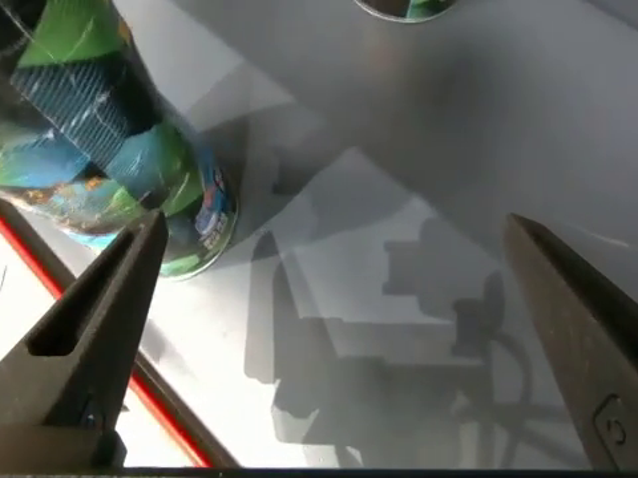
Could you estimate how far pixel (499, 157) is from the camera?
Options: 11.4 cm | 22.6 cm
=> 22.6 cm
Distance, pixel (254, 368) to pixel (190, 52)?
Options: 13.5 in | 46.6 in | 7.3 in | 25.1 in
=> 7.3 in
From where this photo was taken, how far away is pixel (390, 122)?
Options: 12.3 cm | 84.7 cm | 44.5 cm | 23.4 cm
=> 23.4 cm
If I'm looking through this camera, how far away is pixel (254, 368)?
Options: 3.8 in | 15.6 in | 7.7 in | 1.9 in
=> 7.7 in
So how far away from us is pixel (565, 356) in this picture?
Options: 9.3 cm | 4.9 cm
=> 9.3 cm
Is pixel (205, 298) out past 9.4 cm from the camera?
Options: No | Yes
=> Yes
